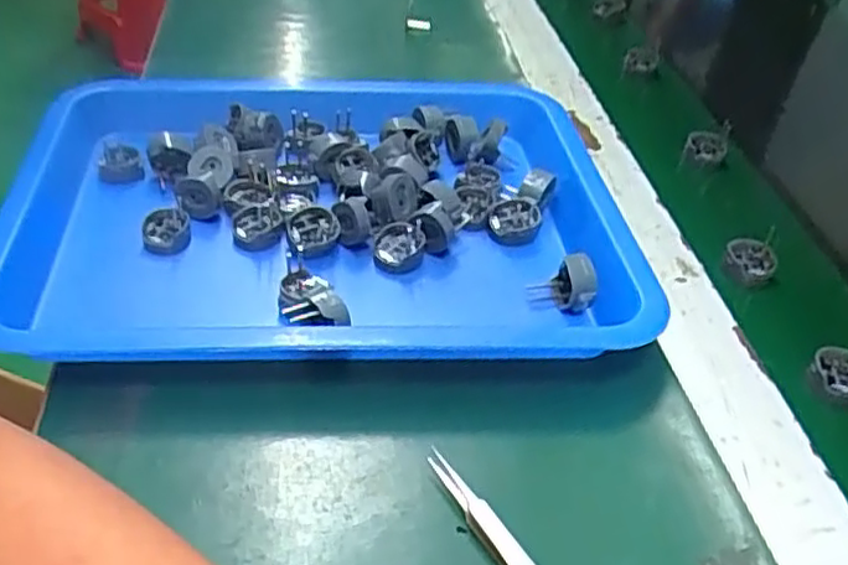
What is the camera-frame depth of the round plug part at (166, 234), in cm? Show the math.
Edge pixels: (141, 231), (191, 231)
Physical span across the line of sight: about 2.8 cm
Span in pixels = 191 - 141 = 50 px
Focal length: about 790 px
Depth = focal length * physical span / span in pixels = 790 * 2.8 / 50 = 44.2 cm
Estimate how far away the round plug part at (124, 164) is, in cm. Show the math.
Edge pixels: (98, 165), (144, 165)
Physical span across the line of sight: about 2.9 cm
Span in pixels = 144 - 98 = 46 px
Depth = focal length * physical span / span in pixels = 790 * 2.9 / 46 = 49.8 cm
